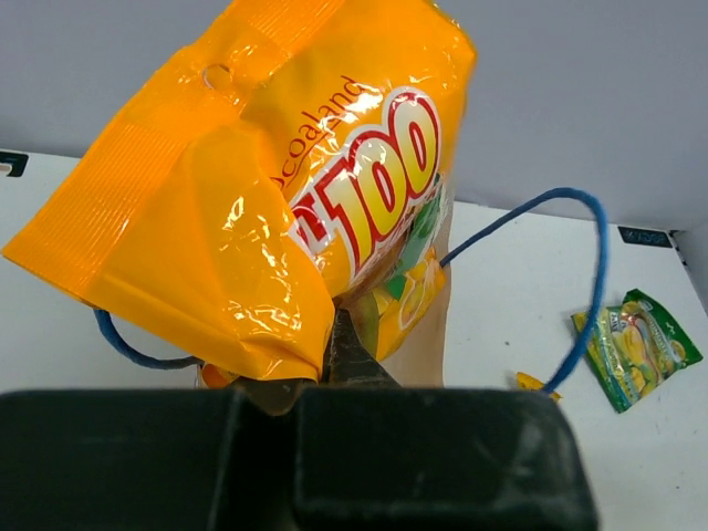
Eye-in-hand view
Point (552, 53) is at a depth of 17.5 inches.
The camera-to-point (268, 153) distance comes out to 4.2 inches.
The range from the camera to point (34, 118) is 18.8 inches.
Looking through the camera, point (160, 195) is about 3.9 inches away.
